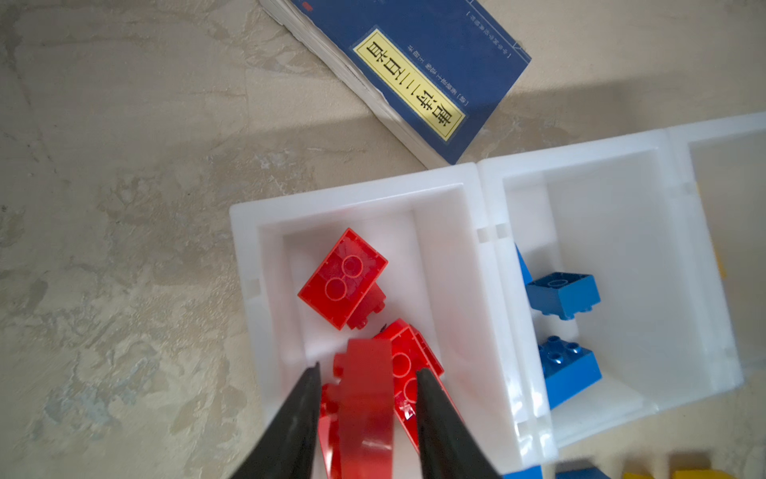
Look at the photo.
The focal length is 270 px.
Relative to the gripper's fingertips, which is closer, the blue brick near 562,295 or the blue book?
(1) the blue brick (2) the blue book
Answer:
1
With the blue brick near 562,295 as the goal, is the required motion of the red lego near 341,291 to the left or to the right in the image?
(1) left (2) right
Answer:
2
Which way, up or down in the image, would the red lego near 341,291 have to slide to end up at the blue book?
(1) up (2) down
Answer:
1
